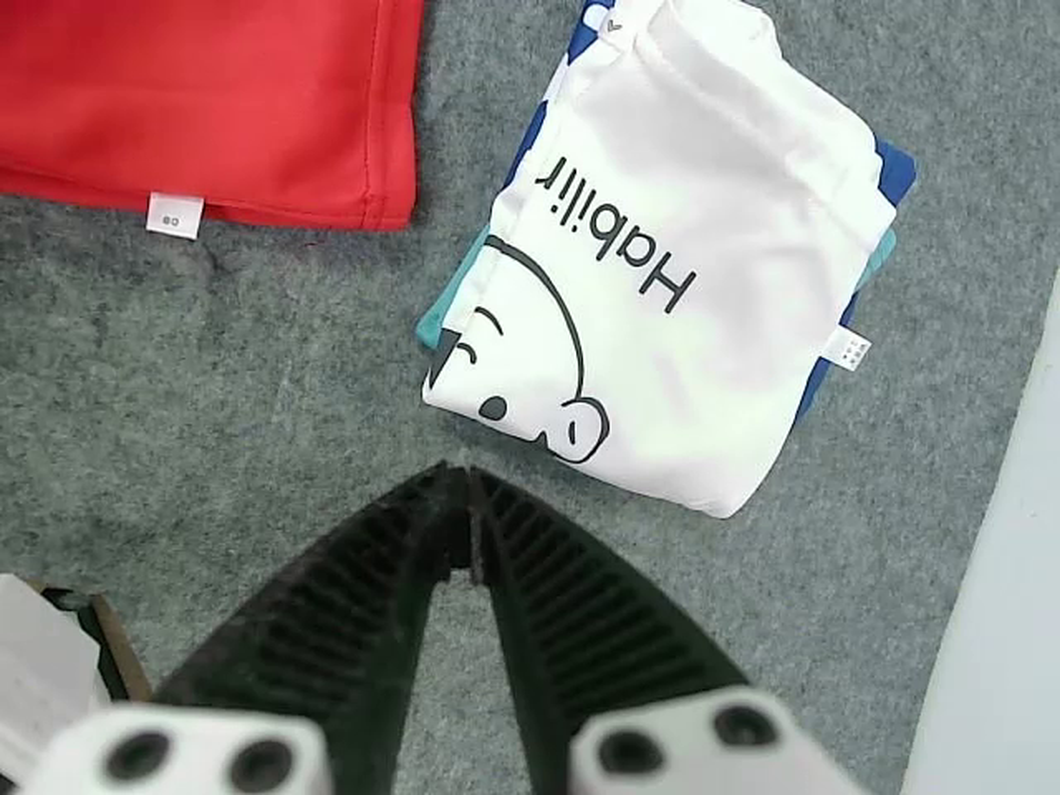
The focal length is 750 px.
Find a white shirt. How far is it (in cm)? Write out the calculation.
Pixel: (729, 149)
Opposite edges: (575, 465), (786, 60)
Size in pixels = √((786 − 575)² + (465 − 60)²) = 457 px
Actual size ≈ 15.9 cm
Distance = focal length × actual size ÷ size in pixels = 750 × 15.9 ÷ 457 = 26.1 cm
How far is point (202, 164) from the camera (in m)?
0.240
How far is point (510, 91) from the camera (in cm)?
29.5
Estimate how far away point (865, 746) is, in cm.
44.7
